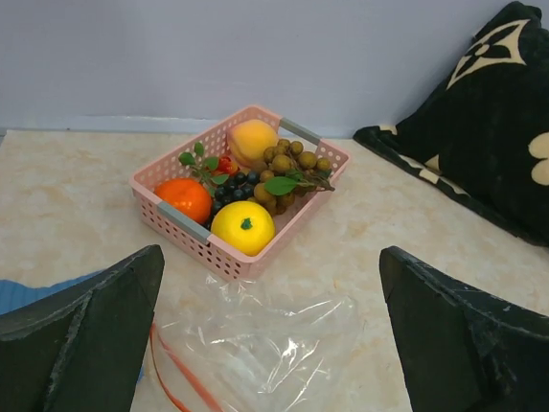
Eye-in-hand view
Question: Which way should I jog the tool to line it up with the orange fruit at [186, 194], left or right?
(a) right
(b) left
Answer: b

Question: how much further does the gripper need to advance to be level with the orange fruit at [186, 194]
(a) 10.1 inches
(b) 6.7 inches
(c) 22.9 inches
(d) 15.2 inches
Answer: a

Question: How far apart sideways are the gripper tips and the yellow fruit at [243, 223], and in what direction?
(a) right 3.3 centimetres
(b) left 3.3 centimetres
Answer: b

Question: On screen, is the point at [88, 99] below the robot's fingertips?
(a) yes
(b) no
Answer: b

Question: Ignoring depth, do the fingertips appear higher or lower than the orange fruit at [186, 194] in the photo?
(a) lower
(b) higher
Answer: a

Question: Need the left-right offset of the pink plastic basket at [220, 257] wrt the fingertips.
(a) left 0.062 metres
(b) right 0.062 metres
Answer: a

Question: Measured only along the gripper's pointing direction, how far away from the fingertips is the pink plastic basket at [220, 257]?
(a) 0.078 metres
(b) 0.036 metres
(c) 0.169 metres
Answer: c

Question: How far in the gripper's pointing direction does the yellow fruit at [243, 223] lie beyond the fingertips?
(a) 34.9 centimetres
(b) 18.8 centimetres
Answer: b

